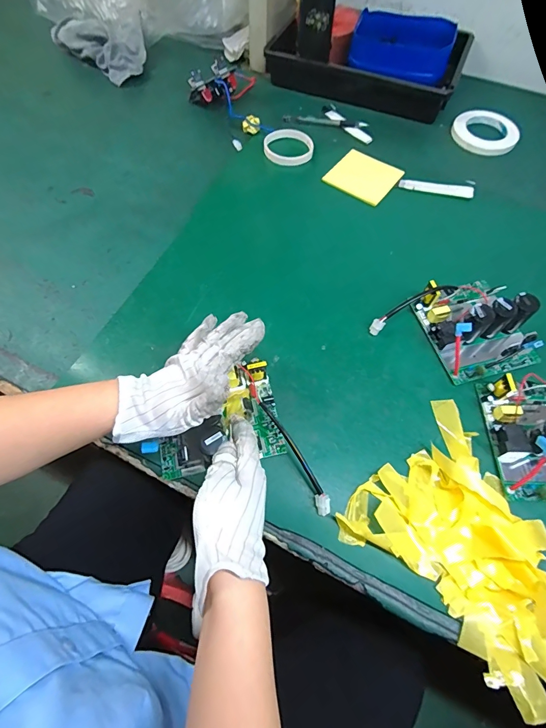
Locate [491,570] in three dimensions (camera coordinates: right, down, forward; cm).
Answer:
(21.5, 20.3, 36.6)

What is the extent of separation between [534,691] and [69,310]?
662 mm

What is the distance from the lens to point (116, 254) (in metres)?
0.569

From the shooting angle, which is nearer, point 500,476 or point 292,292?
point 500,476

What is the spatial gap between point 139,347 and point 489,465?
0.452 metres

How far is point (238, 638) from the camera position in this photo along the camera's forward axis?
0.829 ft

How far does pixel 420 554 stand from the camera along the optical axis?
0.374 metres

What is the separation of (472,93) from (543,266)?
0.458 meters

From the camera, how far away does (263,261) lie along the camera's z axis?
0.561 metres

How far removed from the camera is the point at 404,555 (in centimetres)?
37.1

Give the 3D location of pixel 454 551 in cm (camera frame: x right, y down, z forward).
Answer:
(18.3, 19.0, 37.6)

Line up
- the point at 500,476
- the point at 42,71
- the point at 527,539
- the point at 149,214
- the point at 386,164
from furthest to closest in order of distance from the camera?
the point at 42,71 > the point at 386,164 > the point at 149,214 > the point at 500,476 > the point at 527,539

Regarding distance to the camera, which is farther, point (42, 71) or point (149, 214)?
point (42, 71)

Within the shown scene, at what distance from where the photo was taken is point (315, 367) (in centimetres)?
48.1

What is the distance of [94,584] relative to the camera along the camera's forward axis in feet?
1.400

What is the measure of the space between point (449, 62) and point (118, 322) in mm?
861

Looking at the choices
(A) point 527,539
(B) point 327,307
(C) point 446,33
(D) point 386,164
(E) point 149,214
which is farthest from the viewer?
(C) point 446,33

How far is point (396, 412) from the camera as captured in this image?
45.7 cm

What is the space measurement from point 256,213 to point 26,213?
0.382m

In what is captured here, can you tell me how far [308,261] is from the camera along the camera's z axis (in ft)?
1.842

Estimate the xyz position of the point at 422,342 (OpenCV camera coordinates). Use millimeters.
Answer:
(202, -29, 503)

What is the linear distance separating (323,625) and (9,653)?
1.454 ft

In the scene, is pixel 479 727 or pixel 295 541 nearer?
pixel 295 541
